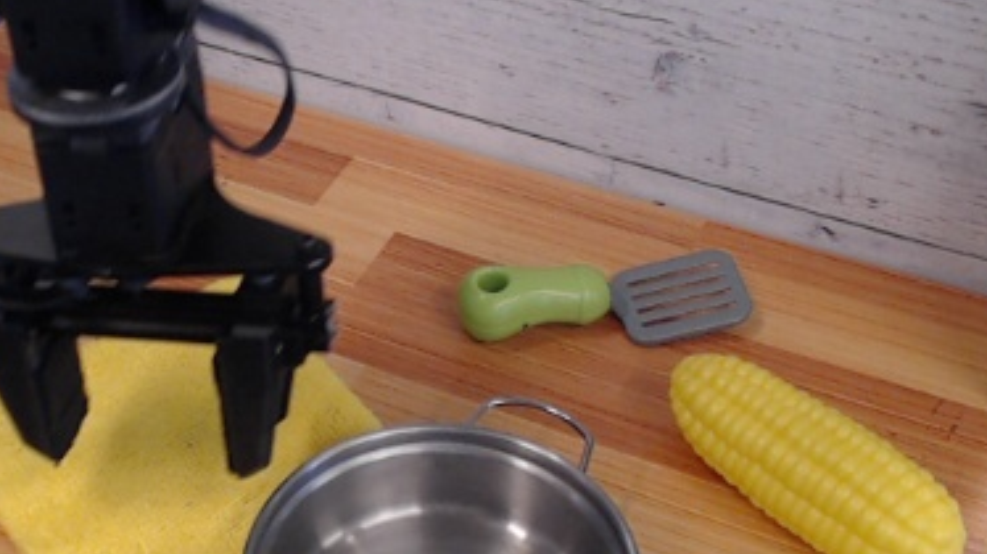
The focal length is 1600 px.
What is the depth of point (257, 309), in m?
0.387
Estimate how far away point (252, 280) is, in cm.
39.0
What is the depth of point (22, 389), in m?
0.411
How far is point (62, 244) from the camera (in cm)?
38.0
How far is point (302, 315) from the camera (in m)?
0.390
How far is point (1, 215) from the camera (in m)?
0.400
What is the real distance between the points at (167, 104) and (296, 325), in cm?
6.5
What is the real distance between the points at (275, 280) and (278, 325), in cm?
1.1
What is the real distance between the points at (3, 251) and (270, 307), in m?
0.066
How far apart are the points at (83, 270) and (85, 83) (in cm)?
5.1
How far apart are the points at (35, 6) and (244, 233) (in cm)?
7.6
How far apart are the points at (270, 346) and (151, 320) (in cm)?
3.4
